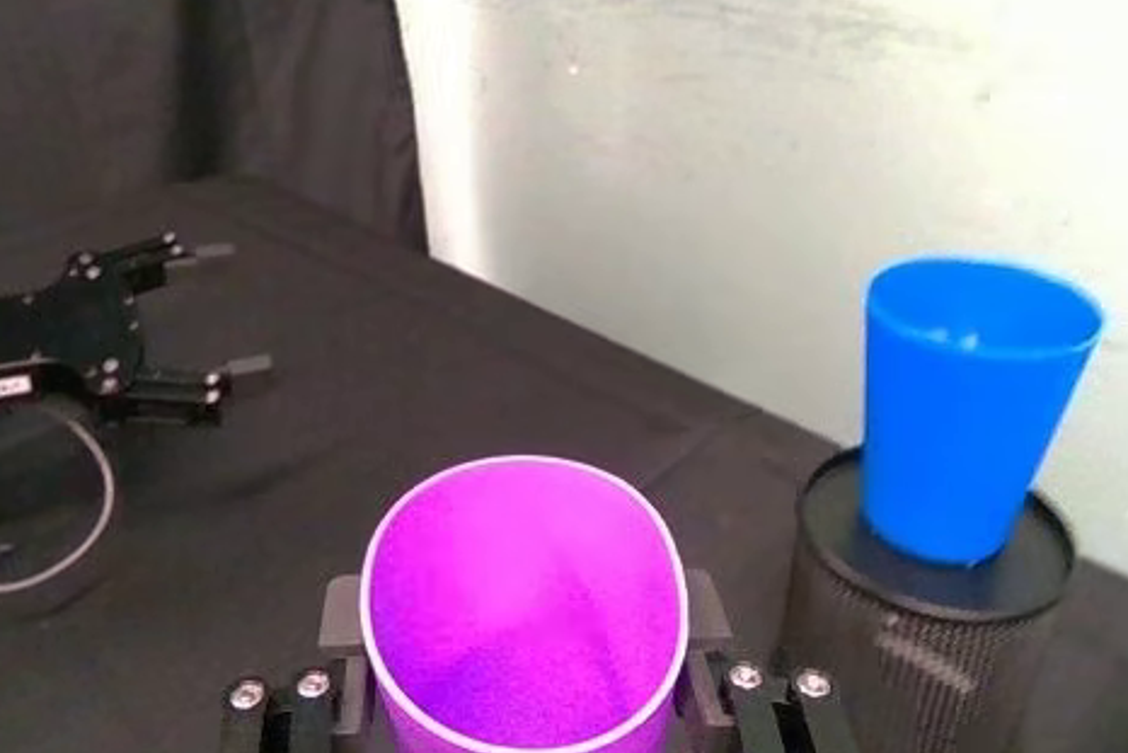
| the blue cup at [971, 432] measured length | 95 millimeters |
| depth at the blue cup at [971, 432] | 266 millimeters |
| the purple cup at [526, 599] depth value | 172 millimeters |
